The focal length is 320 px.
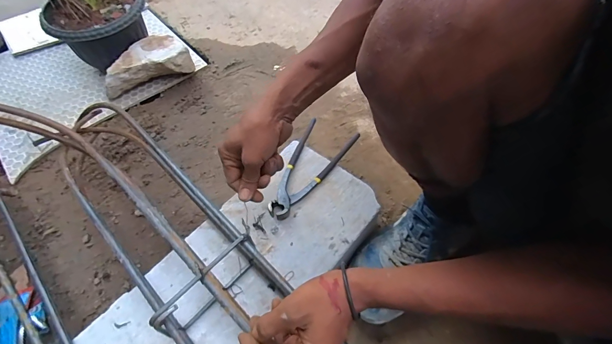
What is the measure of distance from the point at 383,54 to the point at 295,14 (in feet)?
2.820

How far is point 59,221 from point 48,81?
40.7 centimetres

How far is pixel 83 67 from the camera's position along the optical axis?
814 millimetres

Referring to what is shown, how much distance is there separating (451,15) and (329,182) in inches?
15.05

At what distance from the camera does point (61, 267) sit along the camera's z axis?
1.787ft

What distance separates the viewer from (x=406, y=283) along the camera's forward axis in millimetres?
305

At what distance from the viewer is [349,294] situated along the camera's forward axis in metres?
0.310

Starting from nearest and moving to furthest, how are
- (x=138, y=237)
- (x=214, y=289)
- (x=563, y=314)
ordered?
(x=563, y=314), (x=214, y=289), (x=138, y=237)

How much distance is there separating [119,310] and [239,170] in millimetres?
248

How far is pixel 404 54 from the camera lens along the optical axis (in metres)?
0.186

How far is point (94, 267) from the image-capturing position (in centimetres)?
54.3

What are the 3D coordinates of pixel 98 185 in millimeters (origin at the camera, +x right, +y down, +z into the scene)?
(-409, 27, 641)

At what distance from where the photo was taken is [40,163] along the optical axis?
26.45 inches

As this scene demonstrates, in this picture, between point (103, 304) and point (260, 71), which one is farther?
point (260, 71)

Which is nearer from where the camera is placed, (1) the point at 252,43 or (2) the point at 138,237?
(2) the point at 138,237

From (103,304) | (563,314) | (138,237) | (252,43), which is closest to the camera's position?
(563,314)

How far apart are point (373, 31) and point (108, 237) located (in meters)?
0.411

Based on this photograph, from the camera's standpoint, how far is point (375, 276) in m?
0.315

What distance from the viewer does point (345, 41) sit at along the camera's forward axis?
1.278 ft

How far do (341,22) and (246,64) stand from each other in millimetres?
491

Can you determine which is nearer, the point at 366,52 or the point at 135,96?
the point at 366,52

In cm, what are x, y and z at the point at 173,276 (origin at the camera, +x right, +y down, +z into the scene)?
(-18.5, 14.6, 45.2)

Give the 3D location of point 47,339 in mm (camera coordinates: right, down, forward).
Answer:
(-380, 246, 478)
